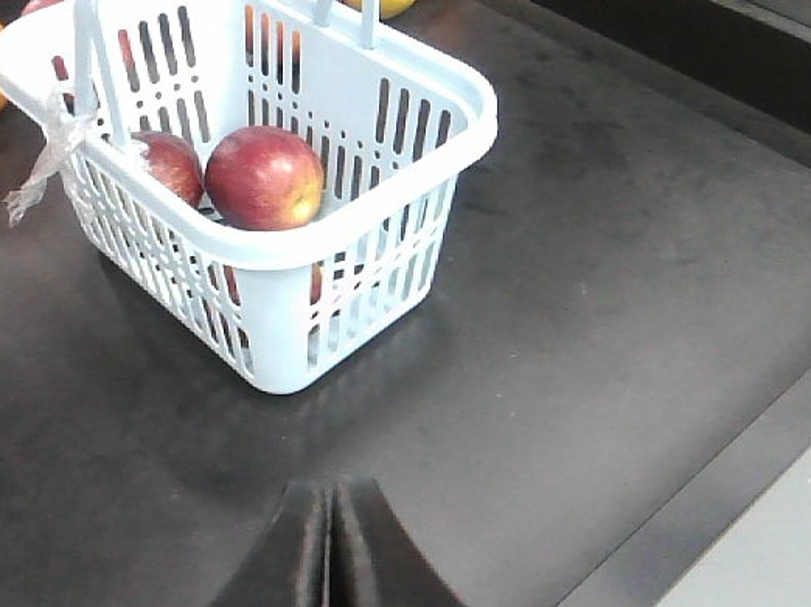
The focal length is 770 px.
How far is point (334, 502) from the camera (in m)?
0.111
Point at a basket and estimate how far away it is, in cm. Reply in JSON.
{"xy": [358, 275], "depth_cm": 42.3}
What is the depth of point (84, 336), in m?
0.499
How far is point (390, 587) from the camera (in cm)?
8.4
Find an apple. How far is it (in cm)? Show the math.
Position in the image: (264, 177)
Edge pixels: (205, 178), (323, 178)
Size in pixels = 323 - 205 = 118 px
True size ≈ 8.1 cm
Depth = focal length * true size / size in pixels = 770 * 8.1 / 118 = 52.9 cm
